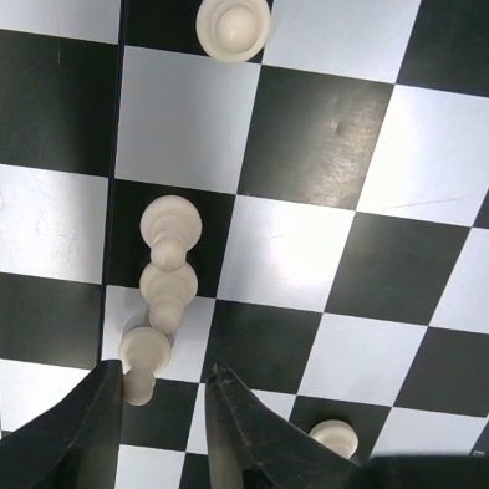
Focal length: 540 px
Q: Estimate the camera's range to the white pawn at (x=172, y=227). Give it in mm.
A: 137 mm.
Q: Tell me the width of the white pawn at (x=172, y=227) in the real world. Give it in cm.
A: 1.5 cm
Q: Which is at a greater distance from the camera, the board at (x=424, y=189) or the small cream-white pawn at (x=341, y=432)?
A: That's the small cream-white pawn.
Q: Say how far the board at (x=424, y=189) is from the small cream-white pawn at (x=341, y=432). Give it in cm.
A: 8.1 cm or so.
